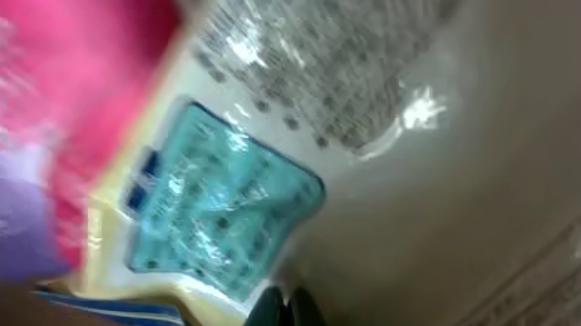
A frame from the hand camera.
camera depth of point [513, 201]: 110 millimetres.
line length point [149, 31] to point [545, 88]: 99 millimetres.
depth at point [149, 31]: 97 millimetres.
